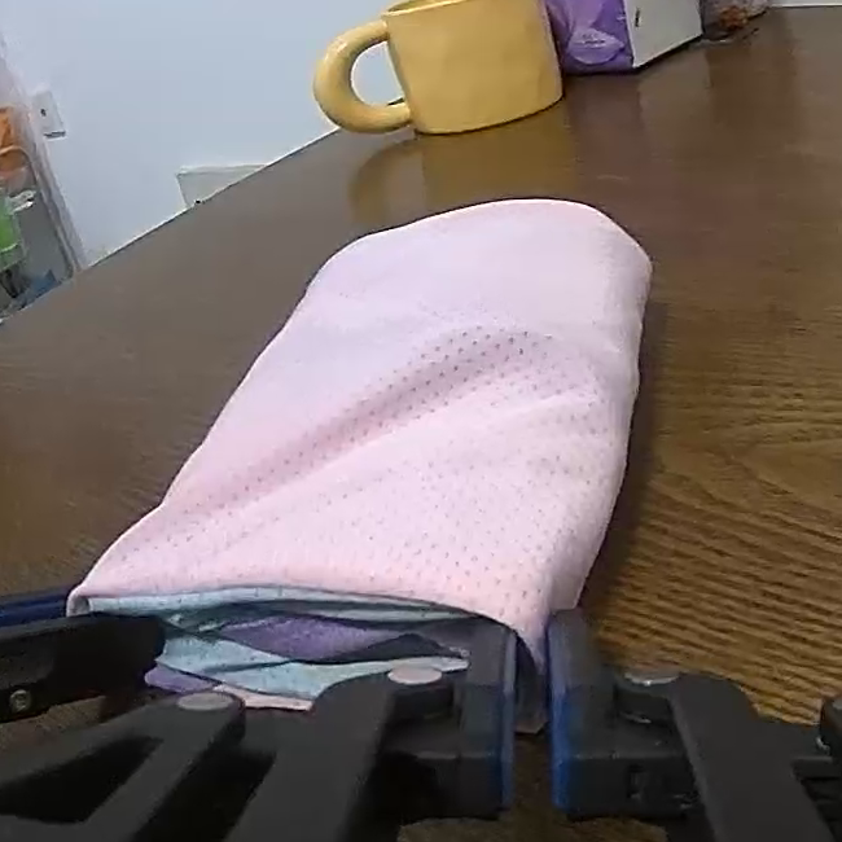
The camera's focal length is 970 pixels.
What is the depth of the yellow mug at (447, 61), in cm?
56.5
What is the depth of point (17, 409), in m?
0.355
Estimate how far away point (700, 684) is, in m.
0.097
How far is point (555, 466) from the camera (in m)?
0.168
